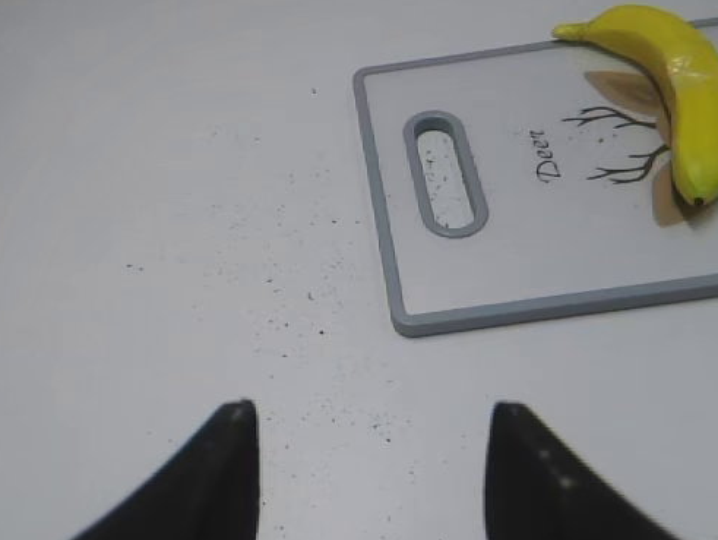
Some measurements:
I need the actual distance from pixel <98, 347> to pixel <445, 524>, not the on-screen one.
19.2 cm
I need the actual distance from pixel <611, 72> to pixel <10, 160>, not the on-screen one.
38.0 cm
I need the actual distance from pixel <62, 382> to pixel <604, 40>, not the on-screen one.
37.2 cm
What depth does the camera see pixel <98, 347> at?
36.5 cm
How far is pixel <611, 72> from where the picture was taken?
44.9 cm
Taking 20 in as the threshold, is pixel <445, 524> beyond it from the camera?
no
